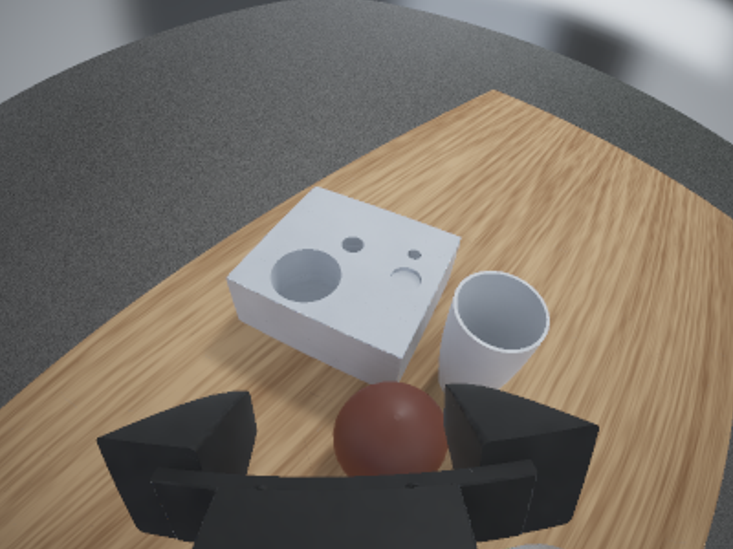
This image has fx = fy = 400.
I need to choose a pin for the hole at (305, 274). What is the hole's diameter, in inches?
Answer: 2
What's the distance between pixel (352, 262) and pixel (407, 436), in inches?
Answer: 6
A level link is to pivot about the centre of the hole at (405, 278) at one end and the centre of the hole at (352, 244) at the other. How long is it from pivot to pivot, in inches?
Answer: 2
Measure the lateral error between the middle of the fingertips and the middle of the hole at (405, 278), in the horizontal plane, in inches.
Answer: 6
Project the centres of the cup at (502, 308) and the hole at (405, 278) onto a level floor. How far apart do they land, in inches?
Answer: 3
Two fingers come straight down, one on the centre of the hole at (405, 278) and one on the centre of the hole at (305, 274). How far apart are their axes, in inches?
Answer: 3
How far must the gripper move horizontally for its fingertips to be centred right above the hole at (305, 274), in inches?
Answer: 6
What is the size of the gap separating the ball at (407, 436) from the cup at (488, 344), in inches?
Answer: 1
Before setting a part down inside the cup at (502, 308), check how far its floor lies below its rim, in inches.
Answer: 3
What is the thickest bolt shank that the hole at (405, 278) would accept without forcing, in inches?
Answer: 1
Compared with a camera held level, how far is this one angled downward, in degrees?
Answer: 48
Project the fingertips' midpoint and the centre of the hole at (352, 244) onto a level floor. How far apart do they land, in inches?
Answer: 7
